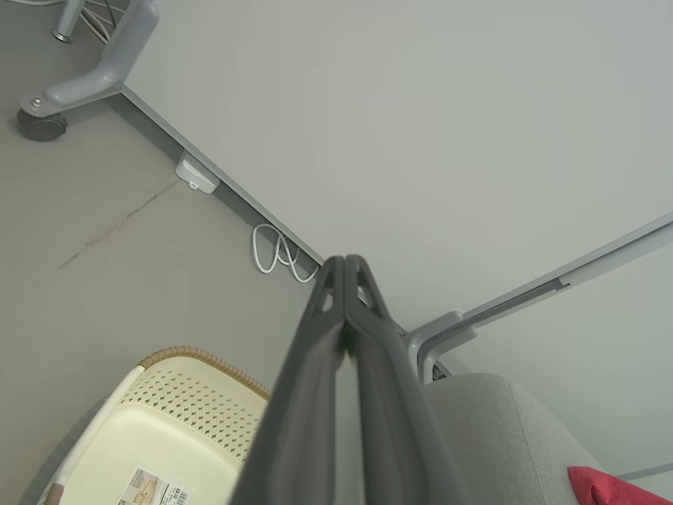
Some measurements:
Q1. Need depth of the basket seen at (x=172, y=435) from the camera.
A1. Around 489 mm.

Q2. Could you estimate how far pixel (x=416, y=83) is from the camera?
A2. It's about 600 mm away.

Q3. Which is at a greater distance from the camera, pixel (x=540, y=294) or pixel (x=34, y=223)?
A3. Pixel (x=540, y=294) is further away.

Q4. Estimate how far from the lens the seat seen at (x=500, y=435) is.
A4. Around 566 mm.

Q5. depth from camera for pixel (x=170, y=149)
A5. Approximately 797 mm.

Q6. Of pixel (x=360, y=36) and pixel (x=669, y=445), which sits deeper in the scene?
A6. Pixel (x=669, y=445) is the more distant one.

